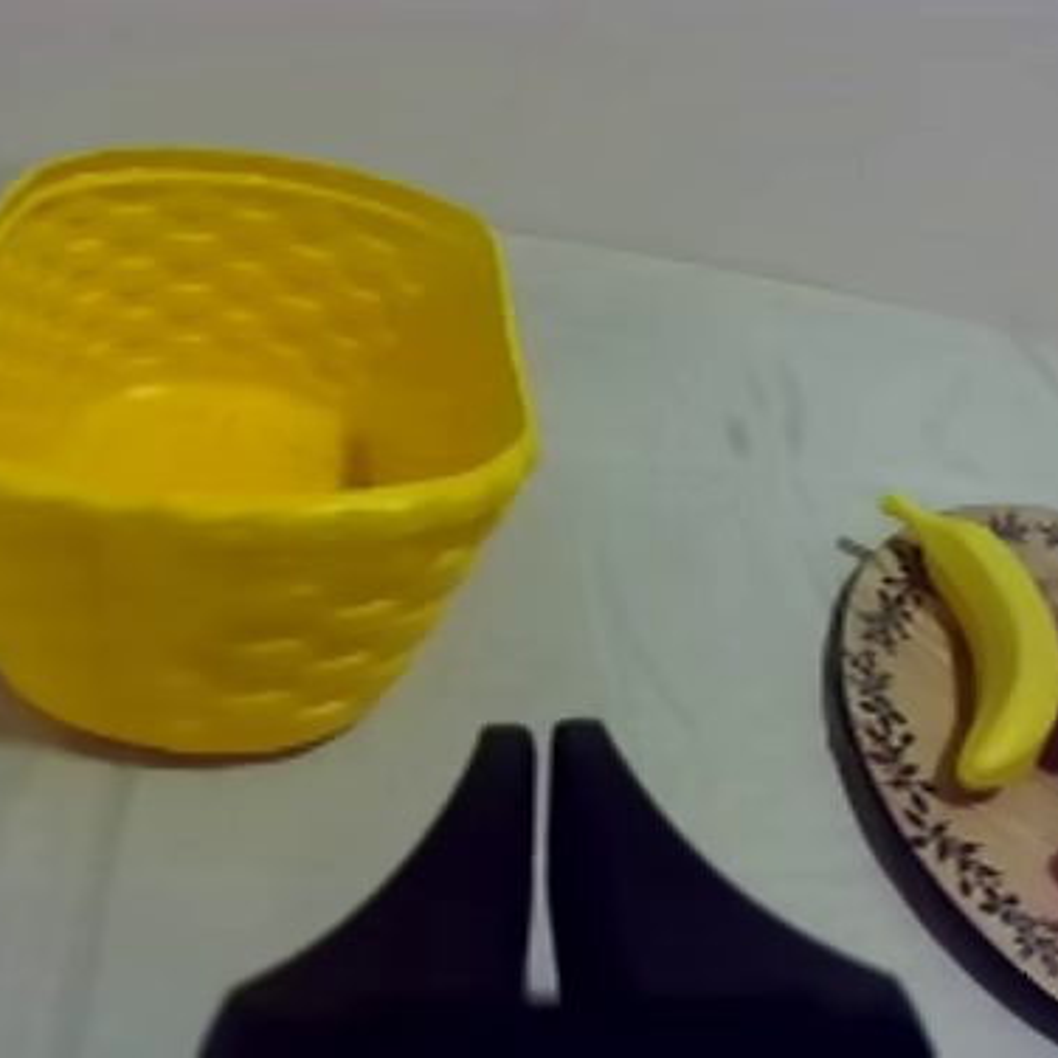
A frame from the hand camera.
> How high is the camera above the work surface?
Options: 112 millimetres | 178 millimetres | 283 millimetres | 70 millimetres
283 millimetres
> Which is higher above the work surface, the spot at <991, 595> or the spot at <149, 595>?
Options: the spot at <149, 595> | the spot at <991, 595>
the spot at <149, 595>
